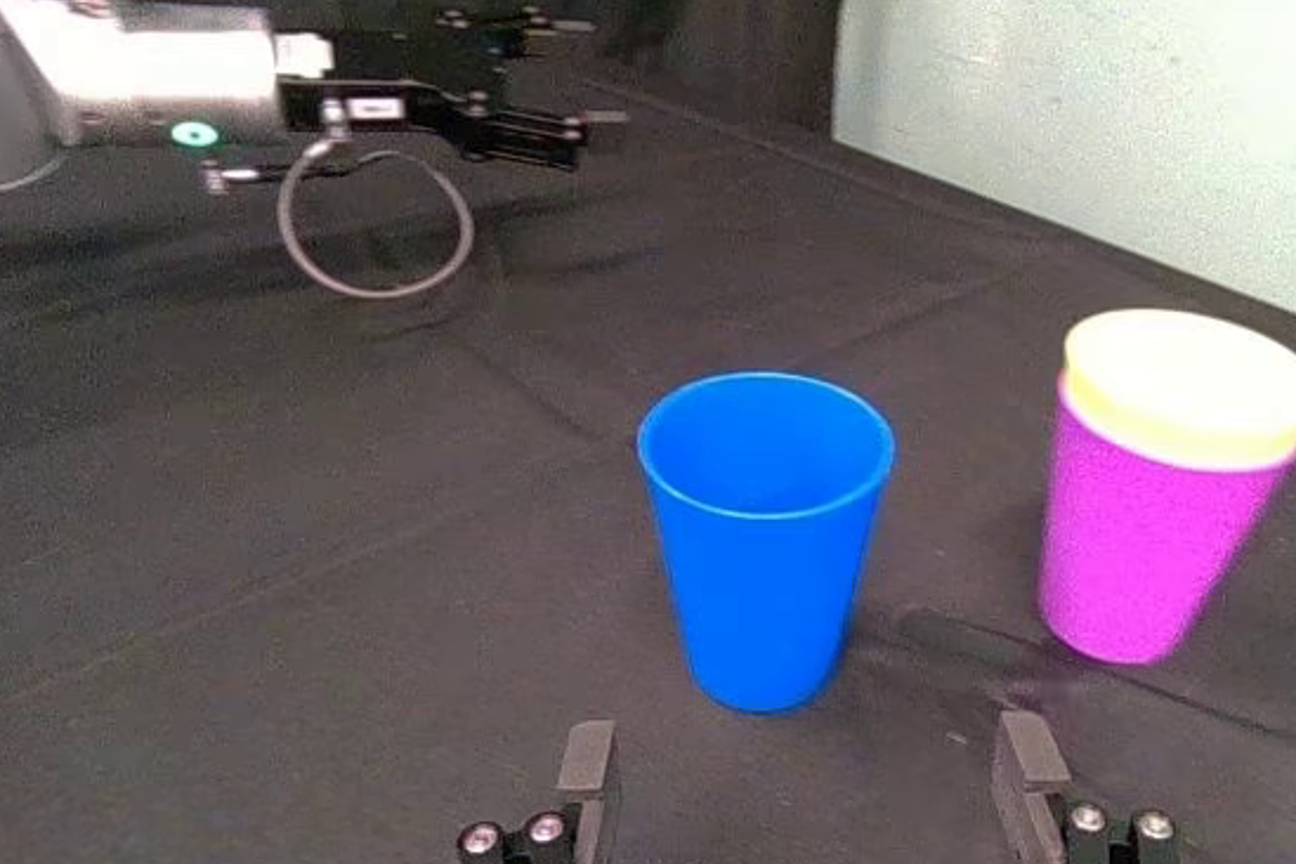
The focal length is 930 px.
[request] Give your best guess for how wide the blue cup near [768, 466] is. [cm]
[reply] About 5.4 cm.
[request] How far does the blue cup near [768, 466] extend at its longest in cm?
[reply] About 9.3 cm.
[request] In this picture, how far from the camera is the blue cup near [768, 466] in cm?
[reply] About 27.7 cm.
